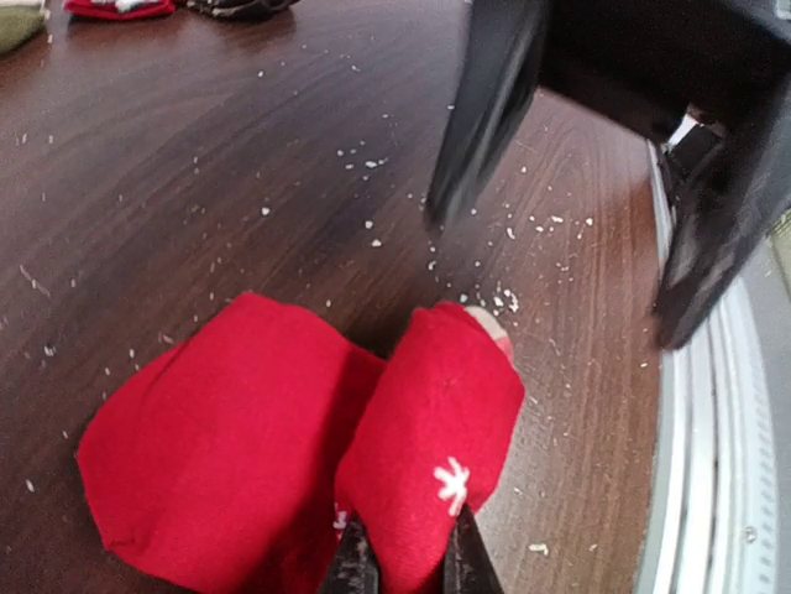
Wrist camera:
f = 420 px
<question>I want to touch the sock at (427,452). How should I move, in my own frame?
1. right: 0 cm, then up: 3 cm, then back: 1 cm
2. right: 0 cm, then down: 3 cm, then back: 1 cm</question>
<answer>1.</answer>
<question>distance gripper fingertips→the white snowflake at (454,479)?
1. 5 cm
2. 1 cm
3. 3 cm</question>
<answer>3.</answer>
